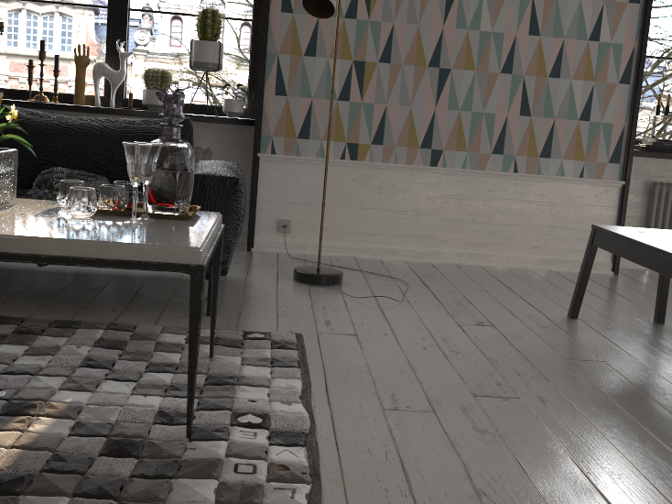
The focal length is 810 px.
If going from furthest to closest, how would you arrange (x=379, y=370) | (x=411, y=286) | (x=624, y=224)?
(x=624, y=224)
(x=411, y=286)
(x=379, y=370)

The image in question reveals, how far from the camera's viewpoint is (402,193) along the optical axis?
16.3 feet

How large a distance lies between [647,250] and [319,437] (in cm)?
167

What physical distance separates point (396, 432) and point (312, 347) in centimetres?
80

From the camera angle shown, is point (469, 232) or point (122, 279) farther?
point (469, 232)

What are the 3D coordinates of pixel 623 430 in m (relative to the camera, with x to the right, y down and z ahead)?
(0.85, 0.53, 2.42)

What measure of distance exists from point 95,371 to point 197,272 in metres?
0.74

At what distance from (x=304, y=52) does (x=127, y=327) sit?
2373 mm

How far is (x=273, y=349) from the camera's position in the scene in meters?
2.89

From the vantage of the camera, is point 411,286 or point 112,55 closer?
point 411,286

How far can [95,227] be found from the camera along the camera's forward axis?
216cm

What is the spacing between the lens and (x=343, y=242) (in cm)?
500

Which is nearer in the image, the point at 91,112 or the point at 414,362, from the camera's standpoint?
the point at 414,362

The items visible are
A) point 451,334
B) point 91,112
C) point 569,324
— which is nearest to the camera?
point 451,334

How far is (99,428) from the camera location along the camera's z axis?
2.09 m

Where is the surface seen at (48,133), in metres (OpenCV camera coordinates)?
(-1.30, -0.54, 3.68)

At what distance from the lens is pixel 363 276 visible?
4.43 meters

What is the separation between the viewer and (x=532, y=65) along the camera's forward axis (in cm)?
490

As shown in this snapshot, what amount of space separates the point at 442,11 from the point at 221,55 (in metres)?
1.35

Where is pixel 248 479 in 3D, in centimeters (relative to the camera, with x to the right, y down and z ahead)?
(-20, 51, 185)

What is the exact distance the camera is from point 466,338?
332 centimetres

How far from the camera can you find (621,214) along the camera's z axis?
507cm

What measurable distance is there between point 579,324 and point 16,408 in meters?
2.49
